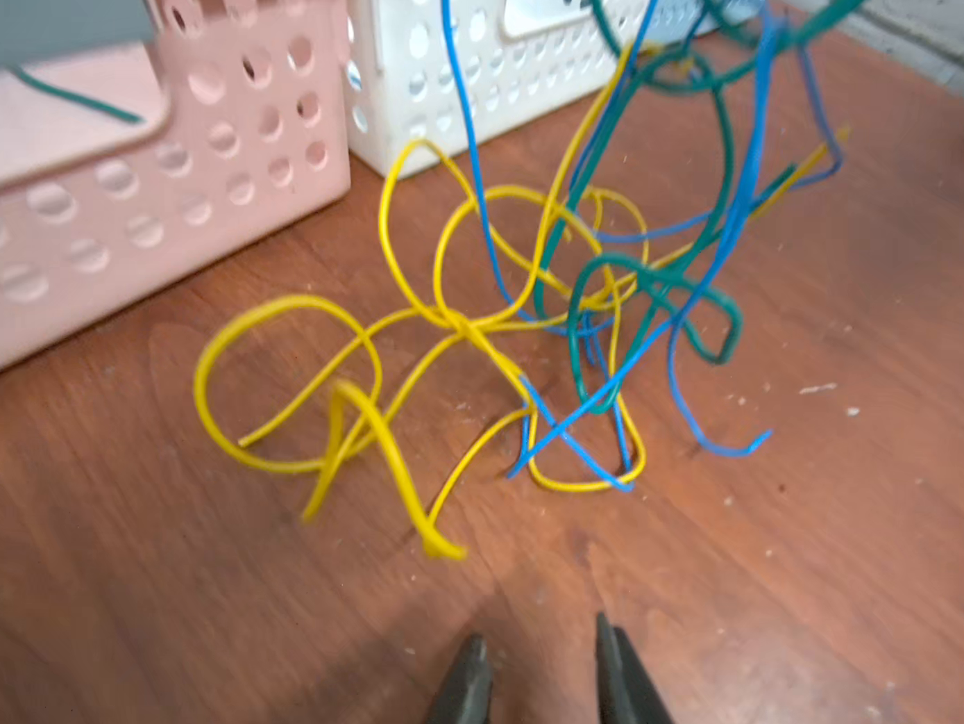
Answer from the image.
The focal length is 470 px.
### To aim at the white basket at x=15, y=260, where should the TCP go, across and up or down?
Left: 5.0 inches and up: 2.4 inches

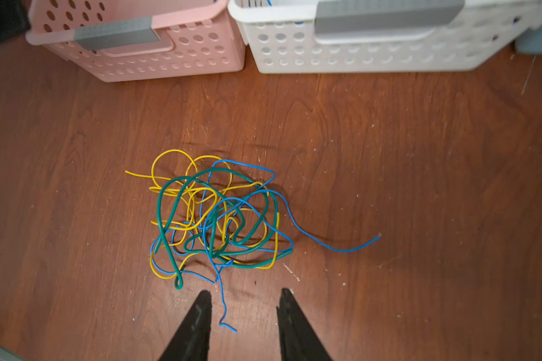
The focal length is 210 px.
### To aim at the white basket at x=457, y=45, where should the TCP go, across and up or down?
Right: 6.1 inches and up: 4.1 inches

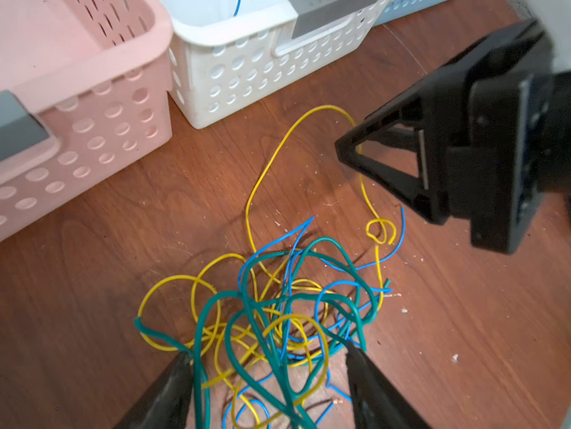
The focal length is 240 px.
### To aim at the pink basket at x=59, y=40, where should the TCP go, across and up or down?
Left: 6.0 inches and up: 4.6 inches

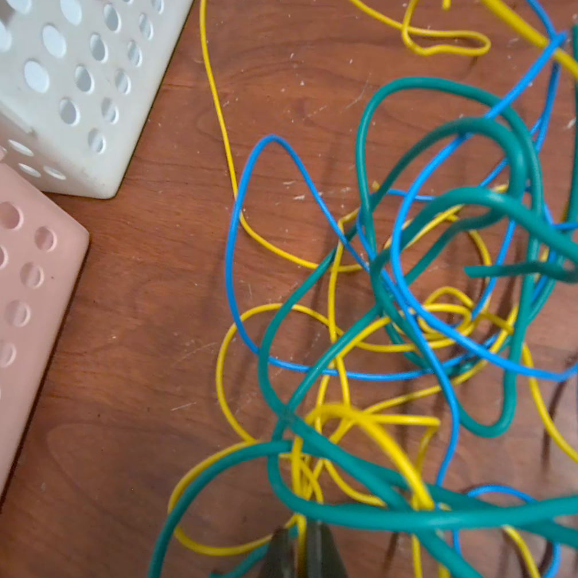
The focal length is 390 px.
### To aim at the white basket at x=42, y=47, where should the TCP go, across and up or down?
Left: 3.5 inches and up: 4.2 inches

